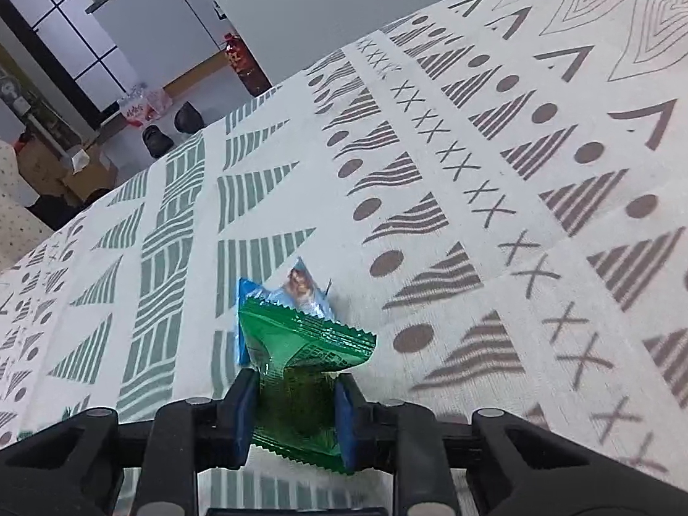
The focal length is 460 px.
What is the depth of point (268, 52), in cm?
135.1
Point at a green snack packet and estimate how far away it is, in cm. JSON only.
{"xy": [299, 352], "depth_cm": 12.9}
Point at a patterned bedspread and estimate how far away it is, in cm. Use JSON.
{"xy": [529, 181], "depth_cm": 20.6}
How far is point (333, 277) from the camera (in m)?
0.238
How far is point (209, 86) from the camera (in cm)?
221.5
